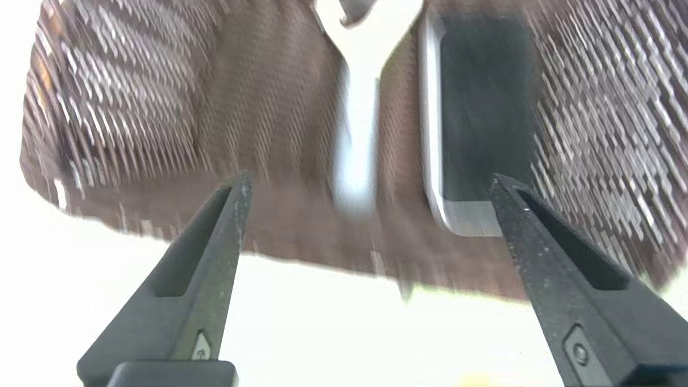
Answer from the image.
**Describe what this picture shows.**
A blurry view between two dark gripper jaws shows a brown woven-looking container holding a pale fork-topped object and a dark rectangular object with a pale rim, on a bright white surface.

**The point @ (361, 103) and point (165, 117): distance? Roughly is fine.**
127 millimetres

**How much distance lies between point (291, 19) and point (491, 5), point to point? Roughly is fine.**
134 millimetres

**Depth estimate for the point @ (361, 103), please. Roughly is fine.**
248 millimetres

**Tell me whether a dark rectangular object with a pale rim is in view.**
Yes, a dark rectangular object with a pale rim is in view.

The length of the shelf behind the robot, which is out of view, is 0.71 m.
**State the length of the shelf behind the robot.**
The shelf behind the robot is 0.71 m long.

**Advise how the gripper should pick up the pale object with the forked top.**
Close the jaws gently across its narrow straight shaft and lift it straight up.

